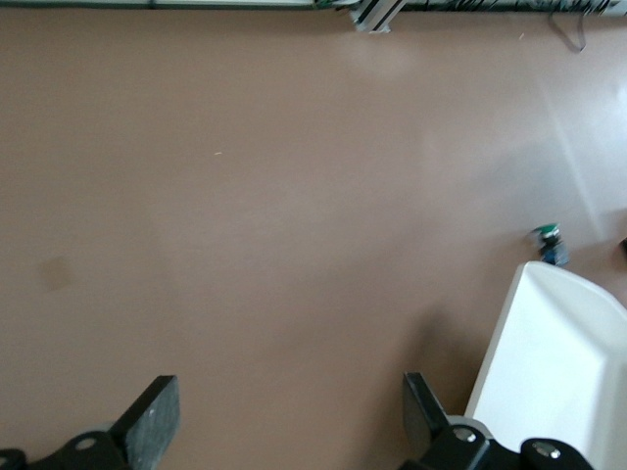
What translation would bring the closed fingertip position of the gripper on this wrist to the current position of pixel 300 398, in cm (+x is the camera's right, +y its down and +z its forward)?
(-0.9, 13.1, 29.5)

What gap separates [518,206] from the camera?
0.720 m

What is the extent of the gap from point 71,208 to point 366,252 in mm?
365

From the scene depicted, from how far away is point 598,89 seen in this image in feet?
3.154

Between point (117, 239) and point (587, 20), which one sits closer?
point (117, 239)

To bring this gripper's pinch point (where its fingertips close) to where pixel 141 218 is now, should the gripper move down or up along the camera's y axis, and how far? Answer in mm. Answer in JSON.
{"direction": "up", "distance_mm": 85}

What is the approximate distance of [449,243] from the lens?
62.0 centimetres

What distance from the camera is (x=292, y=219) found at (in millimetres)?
502

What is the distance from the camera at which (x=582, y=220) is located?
2.655ft

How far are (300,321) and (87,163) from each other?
0.302 metres

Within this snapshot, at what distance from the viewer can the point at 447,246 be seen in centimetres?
61.6

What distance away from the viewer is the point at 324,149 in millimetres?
548

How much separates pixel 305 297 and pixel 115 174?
0.264 metres

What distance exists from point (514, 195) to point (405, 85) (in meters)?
0.299

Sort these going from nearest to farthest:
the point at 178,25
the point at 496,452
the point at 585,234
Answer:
1. the point at 496,452
2. the point at 178,25
3. the point at 585,234

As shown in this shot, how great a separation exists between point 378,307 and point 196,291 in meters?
0.250

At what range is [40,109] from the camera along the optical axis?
395 mm

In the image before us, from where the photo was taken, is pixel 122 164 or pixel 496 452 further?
pixel 122 164

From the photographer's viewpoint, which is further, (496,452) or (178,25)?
(178,25)

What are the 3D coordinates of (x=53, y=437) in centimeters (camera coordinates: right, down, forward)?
(-24.3, 18.3, 34.8)

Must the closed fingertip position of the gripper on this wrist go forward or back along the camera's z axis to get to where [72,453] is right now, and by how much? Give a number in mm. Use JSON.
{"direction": "back", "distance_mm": 65}

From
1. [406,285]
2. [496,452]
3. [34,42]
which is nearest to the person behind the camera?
[496,452]

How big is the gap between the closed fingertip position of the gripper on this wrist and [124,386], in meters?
0.297

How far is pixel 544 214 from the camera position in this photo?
29.56 inches

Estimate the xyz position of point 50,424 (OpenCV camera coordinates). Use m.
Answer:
(-0.246, 0.172, 0.349)

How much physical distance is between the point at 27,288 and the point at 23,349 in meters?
0.056

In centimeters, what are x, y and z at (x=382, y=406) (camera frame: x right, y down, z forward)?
(8.9, 22.5, 50.7)
